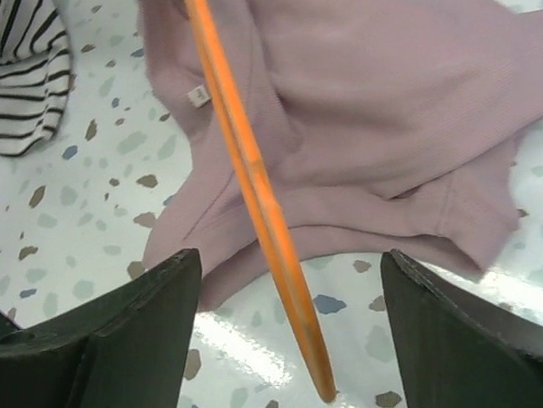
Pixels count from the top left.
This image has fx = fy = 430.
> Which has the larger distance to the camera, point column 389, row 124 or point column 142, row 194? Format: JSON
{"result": "point column 142, row 194"}
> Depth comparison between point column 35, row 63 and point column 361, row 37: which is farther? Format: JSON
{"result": "point column 35, row 63"}
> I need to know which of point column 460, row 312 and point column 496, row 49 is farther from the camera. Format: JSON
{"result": "point column 496, row 49"}
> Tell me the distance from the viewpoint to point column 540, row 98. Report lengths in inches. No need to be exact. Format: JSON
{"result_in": 9}
